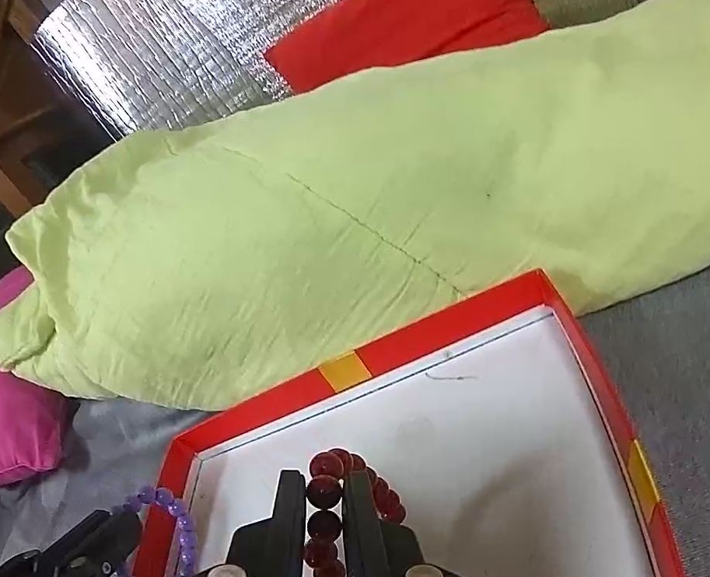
- pixel [459, 492] to pixel [326, 536] dist (millimetres): 103
- larger camera distance pixel [551, 281] or pixel [427, 9]: pixel [427, 9]
- camera depth of pixel [386, 159] (millimetres): 254
- distance from camera to pixel [459, 492] (millimetres): 189
